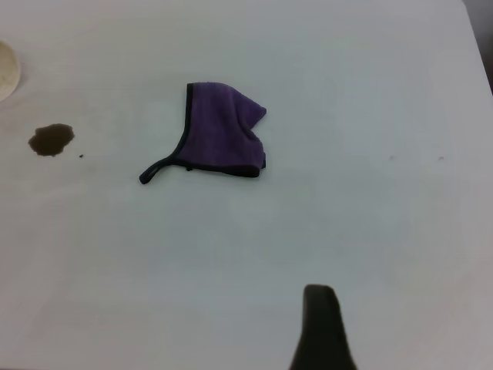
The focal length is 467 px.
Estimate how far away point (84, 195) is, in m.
0.543
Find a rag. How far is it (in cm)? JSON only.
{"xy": [223, 135], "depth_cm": 57.9}
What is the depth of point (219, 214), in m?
0.529
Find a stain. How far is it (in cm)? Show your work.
Position in the image: (53, 140)
Endpoints: (30, 147), (73, 133)
Apparent span = sqrt((73 - 30)^2 + (147 - 133)^2) = 45 px
True span: about 5.3 cm
Depth = focal length * true span / apparent span = 467 * 5.3 / 45 = 55.0 cm
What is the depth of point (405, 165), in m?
0.565
